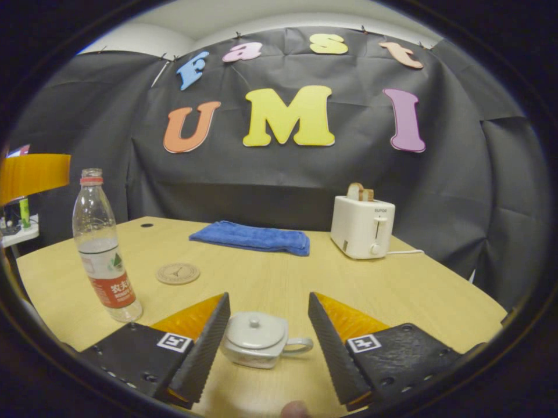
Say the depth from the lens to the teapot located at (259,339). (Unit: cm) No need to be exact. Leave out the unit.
12
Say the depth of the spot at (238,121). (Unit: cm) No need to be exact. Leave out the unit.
68
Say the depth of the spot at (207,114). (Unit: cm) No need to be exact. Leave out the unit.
71
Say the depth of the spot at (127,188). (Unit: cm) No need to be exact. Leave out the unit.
78
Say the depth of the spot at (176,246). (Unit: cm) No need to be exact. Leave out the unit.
46
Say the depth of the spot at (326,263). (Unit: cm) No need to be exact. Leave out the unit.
43
